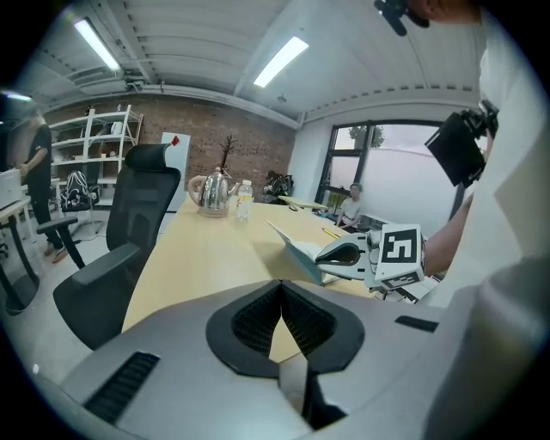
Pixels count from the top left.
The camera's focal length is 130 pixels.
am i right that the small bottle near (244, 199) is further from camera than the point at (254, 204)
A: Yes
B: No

B

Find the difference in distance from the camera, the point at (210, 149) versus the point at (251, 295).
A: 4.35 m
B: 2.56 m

B

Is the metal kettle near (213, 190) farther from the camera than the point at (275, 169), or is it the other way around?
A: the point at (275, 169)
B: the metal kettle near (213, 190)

A

